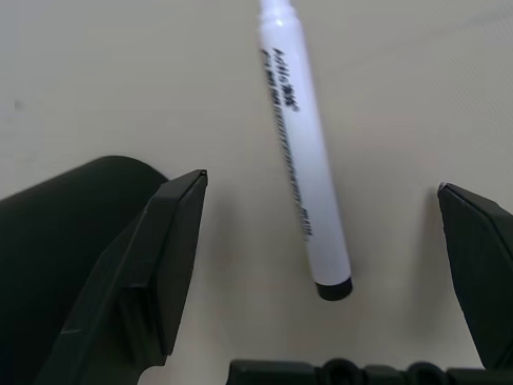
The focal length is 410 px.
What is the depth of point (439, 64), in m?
0.125
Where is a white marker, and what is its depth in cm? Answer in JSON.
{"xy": [300, 139], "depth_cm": 13.4}
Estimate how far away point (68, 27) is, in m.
0.158
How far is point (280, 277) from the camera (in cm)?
17.3
